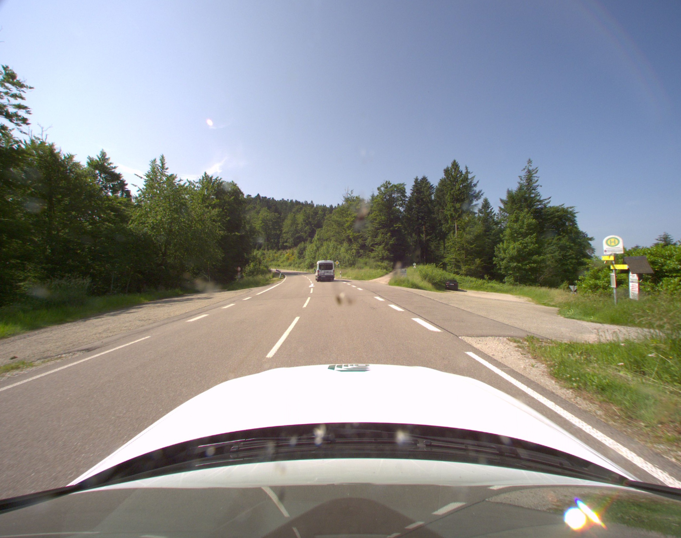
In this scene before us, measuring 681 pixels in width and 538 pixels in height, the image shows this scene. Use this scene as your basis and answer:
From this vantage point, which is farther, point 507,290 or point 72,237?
point 507,290

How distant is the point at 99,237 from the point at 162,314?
18.9 m

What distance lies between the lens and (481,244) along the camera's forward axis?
48.1 metres

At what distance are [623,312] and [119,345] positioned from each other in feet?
46.8

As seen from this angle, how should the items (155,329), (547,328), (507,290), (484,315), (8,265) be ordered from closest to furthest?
(547,328), (155,329), (484,315), (8,265), (507,290)

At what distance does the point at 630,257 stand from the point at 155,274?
38608 millimetres

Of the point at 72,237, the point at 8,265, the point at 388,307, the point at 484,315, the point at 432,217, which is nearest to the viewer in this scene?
the point at 484,315

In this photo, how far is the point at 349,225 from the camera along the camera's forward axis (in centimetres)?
7309

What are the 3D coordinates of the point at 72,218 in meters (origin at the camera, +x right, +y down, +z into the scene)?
(-24.76, -4.39, 23.13)

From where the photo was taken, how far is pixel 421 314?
8.23m

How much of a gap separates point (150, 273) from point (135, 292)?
4133 millimetres

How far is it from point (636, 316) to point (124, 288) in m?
34.8

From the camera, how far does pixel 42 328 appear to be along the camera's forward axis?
1036 centimetres

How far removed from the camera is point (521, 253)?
41.7m

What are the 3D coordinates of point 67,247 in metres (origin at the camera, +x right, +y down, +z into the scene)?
(-24.52, -1.74, 22.49)

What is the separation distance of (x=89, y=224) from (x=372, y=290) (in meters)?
28.3

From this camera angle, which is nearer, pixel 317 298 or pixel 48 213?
pixel 317 298

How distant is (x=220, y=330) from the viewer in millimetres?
6780

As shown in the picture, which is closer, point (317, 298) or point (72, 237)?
point (317, 298)

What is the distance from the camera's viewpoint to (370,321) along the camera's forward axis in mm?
7392

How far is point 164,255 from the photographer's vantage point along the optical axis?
94.7 feet

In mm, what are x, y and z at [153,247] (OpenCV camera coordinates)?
(-22617, -2368, 29966)

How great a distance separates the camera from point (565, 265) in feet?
173
